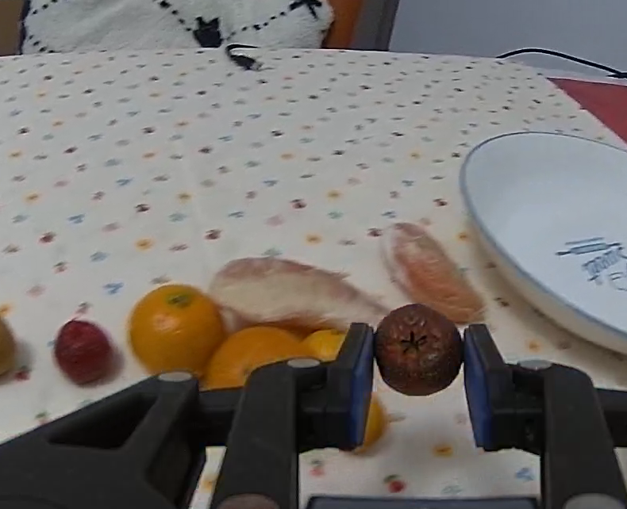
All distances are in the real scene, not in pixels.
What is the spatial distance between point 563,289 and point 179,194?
0.217 m

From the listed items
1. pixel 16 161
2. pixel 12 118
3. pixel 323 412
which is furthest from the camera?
pixel 12 118

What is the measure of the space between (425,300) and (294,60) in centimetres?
31.1

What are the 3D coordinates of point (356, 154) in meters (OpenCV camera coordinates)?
(0.028, -0.066, 0.385)

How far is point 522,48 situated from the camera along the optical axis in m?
1.257

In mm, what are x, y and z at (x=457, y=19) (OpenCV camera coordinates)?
(381, -643, 1487)

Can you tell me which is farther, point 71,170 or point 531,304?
point 71,170

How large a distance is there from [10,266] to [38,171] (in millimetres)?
83

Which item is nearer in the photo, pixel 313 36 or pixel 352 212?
pixel 352 212

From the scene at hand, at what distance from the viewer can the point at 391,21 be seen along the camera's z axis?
5.976ft

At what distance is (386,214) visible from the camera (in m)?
0.337

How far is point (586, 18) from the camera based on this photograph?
1.056m

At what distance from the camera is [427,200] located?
35.6 centimetres

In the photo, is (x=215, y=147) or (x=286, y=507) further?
(x=215, y=147)

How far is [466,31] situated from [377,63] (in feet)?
3.508

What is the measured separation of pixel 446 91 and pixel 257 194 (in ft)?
0.789

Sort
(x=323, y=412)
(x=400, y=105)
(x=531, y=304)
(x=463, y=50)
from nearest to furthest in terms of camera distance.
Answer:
1. (x=323, y=412)
2. (x=531, y=304)
3. (x=400, y=105)
4. (x=463, y=50)

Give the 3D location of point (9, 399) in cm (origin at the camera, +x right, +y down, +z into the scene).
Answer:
(-12.2, 5.8, 20.6)

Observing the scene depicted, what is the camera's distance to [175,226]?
304 mm

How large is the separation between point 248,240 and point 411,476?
147mm

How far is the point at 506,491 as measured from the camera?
0.204 metres

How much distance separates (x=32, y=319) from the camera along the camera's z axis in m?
0.239

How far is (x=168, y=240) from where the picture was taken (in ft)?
0.962
